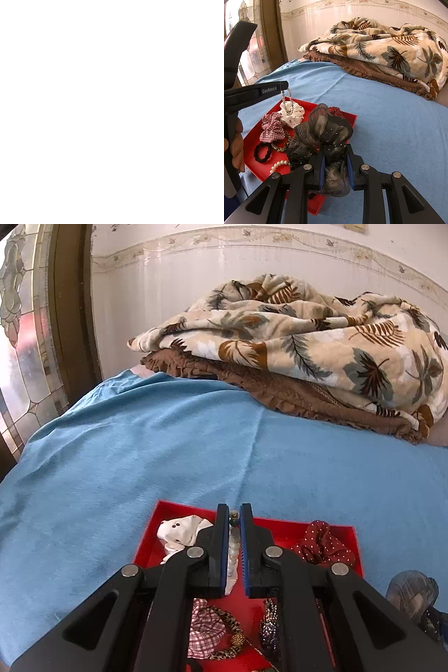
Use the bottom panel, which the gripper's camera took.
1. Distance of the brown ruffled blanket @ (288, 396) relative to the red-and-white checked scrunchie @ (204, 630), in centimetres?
Approx. 48.0 centimetres.
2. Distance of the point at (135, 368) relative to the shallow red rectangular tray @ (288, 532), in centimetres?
Approx. 71.7 centimetres.
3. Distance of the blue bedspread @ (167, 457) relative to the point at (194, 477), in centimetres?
Approx. 6.2 centimetres.
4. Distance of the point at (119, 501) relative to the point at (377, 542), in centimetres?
Approx. 37.2 centimetres.
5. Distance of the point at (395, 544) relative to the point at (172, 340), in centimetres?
Approx. 68.8 centimetres.
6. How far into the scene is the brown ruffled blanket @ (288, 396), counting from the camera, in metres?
Approx. 0.481 metres.
